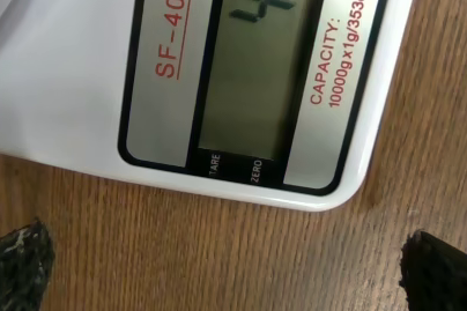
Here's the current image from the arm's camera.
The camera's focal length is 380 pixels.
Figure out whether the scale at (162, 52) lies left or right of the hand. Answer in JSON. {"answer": "left"}
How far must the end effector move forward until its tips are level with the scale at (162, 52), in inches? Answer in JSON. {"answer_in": 0.6}
